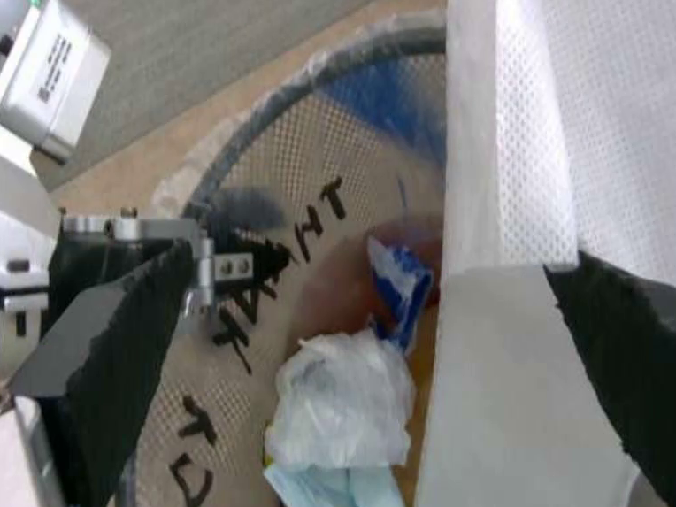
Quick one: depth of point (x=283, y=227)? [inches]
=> about 9.2 inches
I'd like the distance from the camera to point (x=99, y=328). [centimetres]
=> about 8.4 centimetres
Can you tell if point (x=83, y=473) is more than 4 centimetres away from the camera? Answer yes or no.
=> yes
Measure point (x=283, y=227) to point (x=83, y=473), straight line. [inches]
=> about 6.5 inches
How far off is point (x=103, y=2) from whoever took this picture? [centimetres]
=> about 136.3 centimetres
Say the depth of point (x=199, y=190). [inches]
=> about 7.8 inches
